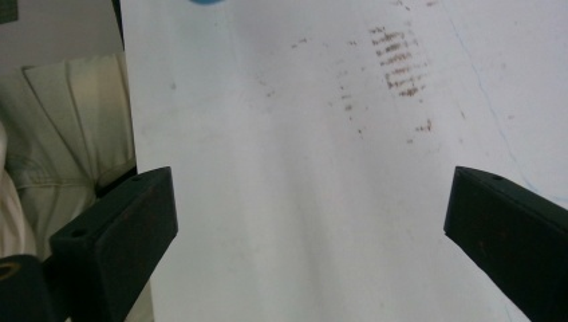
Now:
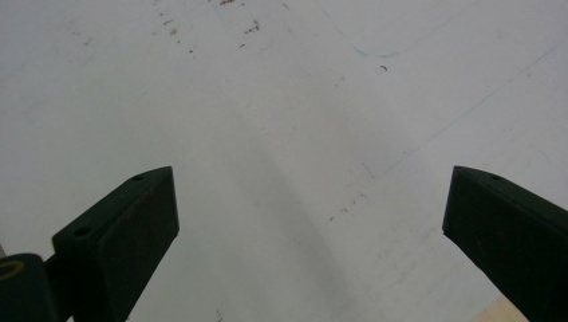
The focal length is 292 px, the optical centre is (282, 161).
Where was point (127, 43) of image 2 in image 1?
[304, 105]
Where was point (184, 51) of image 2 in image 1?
[352, 129]
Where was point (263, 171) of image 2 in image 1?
[396, 272]
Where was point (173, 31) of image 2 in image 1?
[348, 106]
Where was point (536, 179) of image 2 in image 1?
out of view
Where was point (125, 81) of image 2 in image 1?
[292, 139]
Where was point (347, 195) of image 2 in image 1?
out of view
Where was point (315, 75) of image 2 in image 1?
hidden
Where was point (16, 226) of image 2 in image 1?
hidden
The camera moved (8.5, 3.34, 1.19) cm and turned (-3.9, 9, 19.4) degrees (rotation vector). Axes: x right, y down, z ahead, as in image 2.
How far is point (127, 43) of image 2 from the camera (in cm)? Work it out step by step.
Match in image 1: (304, 105)
Lens distortion: small
Corrected for the turn = (304, 105) rotated by (3.9, -9, -19.4) degrees = (235, 88)
Parallax in x = 235 - 127 = 108 px
Pixels from centre = 235 - 282 = -47 px
Depth = (focal length · move right - pixels from centre · move ahead) / parallax = (292 · 8.5 - (-47) · 1.19) / 108 = (2482 - (-55.93)) / 108 = 2537.93 / 108 = 23.5 cm
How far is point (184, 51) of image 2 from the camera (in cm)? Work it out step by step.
Match in image 1: (352, 129)
Lens distortion: small
Corrected for the turn = (352, 129) rotated by (3.9, -9, -19.4) degrees = (289, 96)
Parallax in x = 289 - 184 = 105 px
Pixels from centre = 289 - 282 = 7 px
Depth = (focal length · move right - pixels from centre · move ahead) / parallax = (292 · 8.5 - 7 · 1.19) / 105 = (2482 - 8.33) / 105 = 2473.67 / 105 = 23.6 cm
